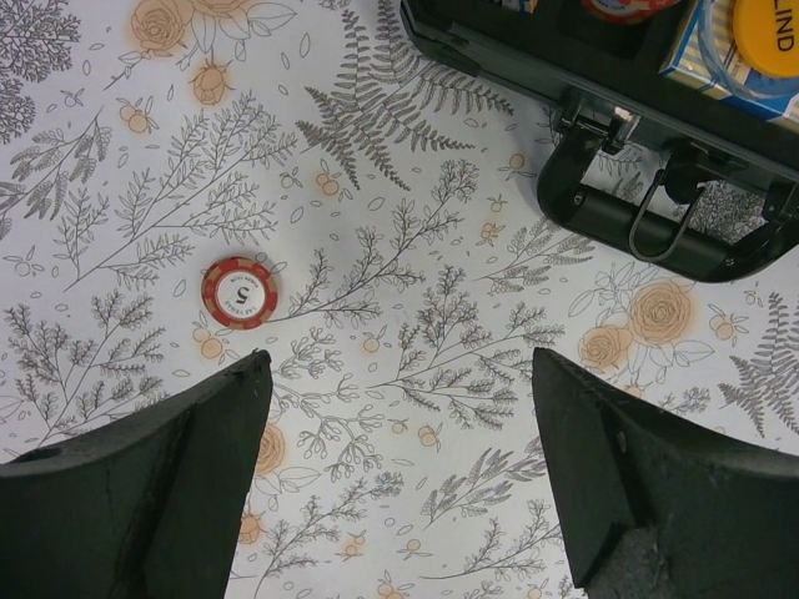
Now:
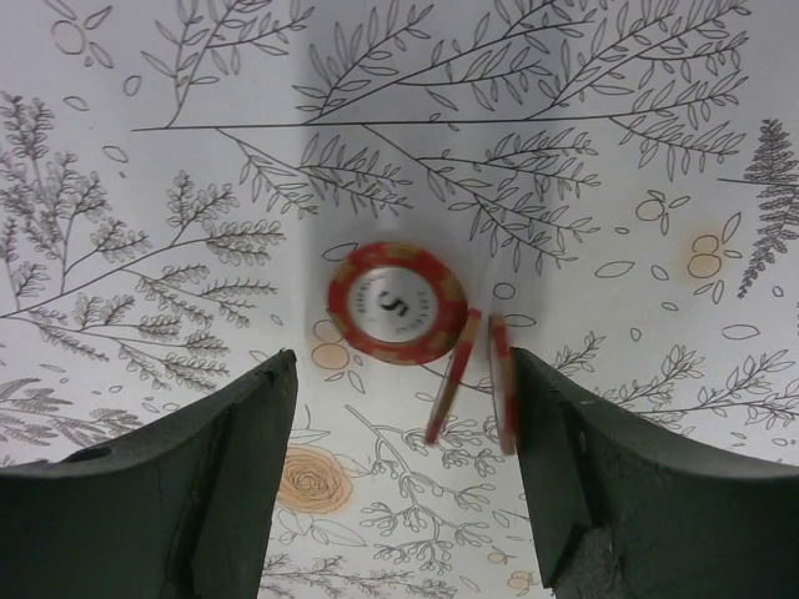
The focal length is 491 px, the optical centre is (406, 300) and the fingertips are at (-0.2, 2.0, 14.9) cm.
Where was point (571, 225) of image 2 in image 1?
[262, 209]
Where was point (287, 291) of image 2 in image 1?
[170, 325]
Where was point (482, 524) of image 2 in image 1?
[368, 406]
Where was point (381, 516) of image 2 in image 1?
[311, 442]
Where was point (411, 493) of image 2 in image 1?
[313, 411]
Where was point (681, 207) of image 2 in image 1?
[298, 172]
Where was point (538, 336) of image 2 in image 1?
[293, 268]
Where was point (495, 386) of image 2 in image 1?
[298, 307]
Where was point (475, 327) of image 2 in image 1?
[273, 281]
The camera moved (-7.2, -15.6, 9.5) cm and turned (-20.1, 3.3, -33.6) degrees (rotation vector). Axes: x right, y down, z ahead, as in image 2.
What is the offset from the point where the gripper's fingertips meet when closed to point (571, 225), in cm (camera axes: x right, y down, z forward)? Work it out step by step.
In image 1: (262, 209)
Lens distortion: small
Without the rotation = (262, 209) rotated by (20.1, -3.3, 33.6) degrees = (349, -75)
Shift in y = -75 − 225 = -300 px
Pixels from centre = -75 − 300 = -375 px
Depth = (focal length × move down − pixels from centre × move ahead) / shift = (491 × (-15.6) − (-375) × 9.5) / (-300) = (-7659.6 − (-3562.5)) / (-300) = -4097.1 / (-300) = 13.7 cm
Right of the camera = (x − centre x) × depth / focal length = (571 − 406) × 13.7 / 491 = 4.6 cm
Down from the camera = (y − centre y) × depth / focal length = (225 − 300) × 13.7 / 491 = -2.1 cm
Offset = (right, down, depth) − fingertips = (4.6, -2.1, 13.7) − (-0.2, 2.0, 14.9) = (4.8, -4.1, -1.2) cm
Is that point where the fingertips would close? no
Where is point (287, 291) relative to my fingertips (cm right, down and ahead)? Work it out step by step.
In image 1: (170, 325)
Lens distortion: small
Without the rotation = (170, 325) rotated by (20.1, -3.3, 33.6) degrees = (193, -10)
Shift in y = -10 − 291 = -301 px
Pixels from centre = -10 − 300 = -310 px
Depth = (focal length × move down − pixels from centre × move ahead) / shift = (491 × (-15.6) − (-310) × 9.5) / (-301) = (-7659.6 − (-2945)) / (-301) = -4714.6 / (-301) = 15.7 cm
Right of the camera = (x − centre x) × depth / focal length = (287 − 406) × 15.7 / 491 = -3.8 cm
Down from the camera = (y − centre y) × depth / focal length = (291 − 300) × 15.7 / 491 = -0.3 cm
Offset = (right, down, depth) − fingertips = (-3.8, -0.3, 15.7) − (-0.2, 2.0, 14.9) = (-3.6, -2.3, 0.8) cm
Is that point where the fingertips would close? no
